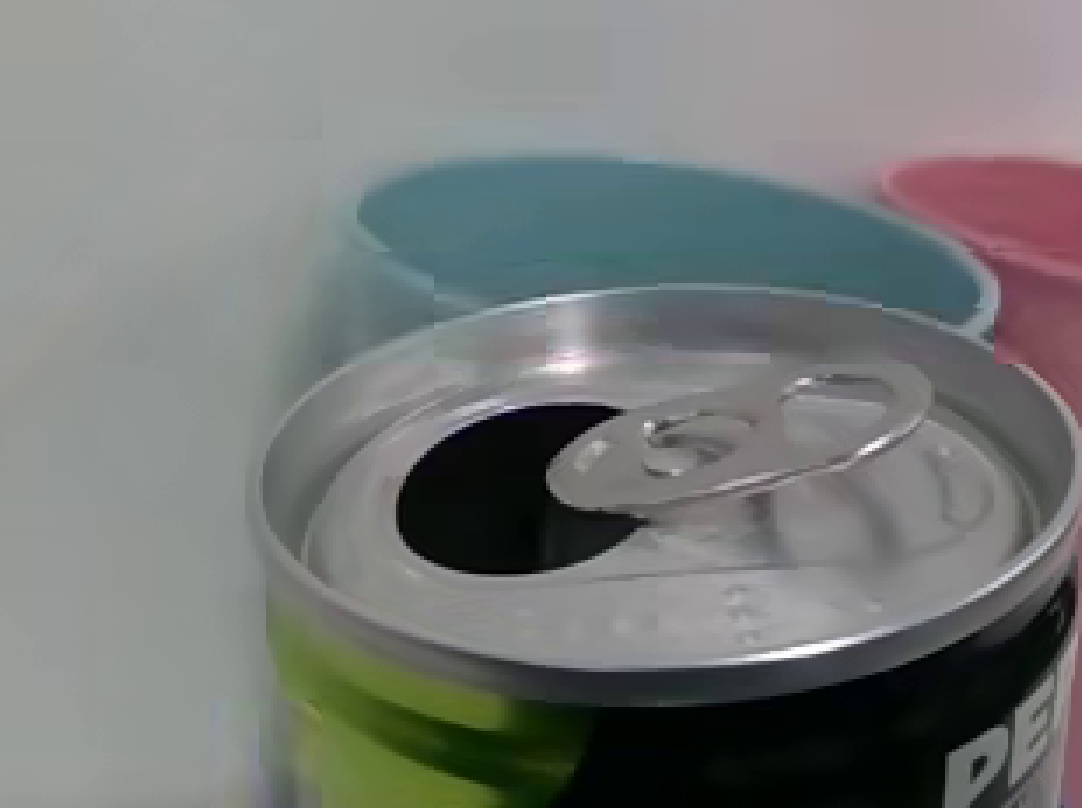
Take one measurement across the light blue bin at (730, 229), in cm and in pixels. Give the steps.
Actual size ≈ 16.7 cm
Opposite edges: (337, 263), (939, 237)
Size in pixels = √((939 − 337)² + (263 − 237)²) = 603 px
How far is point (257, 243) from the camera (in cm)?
38.7
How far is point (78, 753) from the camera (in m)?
0.42
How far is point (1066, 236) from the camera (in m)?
0.52
